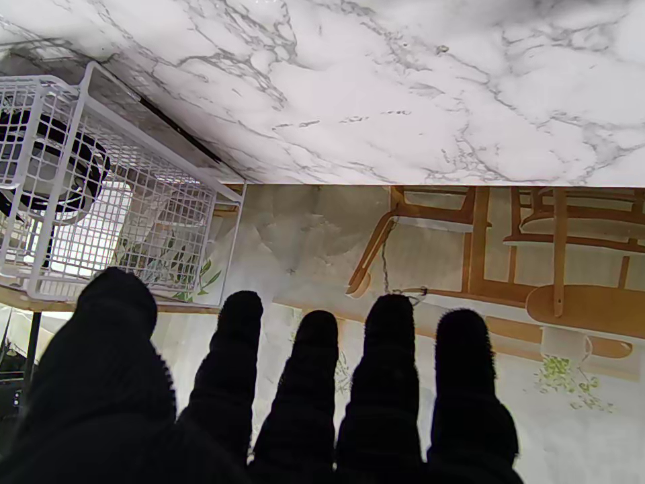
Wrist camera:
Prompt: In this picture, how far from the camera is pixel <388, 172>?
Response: Depth: 377 mm.

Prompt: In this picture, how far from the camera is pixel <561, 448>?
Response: Depth: 422 mm.

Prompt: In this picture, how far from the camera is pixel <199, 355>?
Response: Depth: 691 mm.

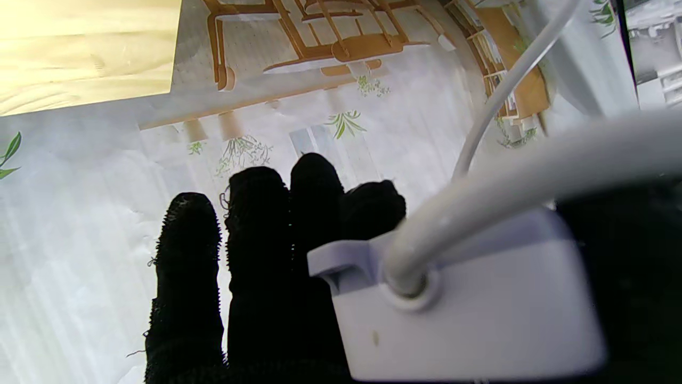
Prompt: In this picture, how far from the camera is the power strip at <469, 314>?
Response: Depth: 57 mm.

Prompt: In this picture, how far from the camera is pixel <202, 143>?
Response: Depth: 493 mm.

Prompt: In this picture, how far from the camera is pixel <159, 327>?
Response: Depth: 94 mm.

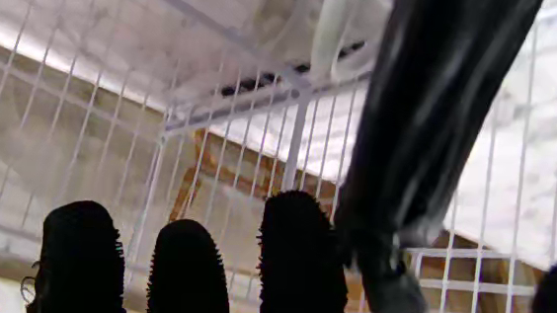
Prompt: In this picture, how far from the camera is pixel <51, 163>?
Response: Depth: 617 mm.

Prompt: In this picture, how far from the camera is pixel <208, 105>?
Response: Depth: 457 mm.

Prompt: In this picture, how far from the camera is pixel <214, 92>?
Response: Depth: 434 mm.

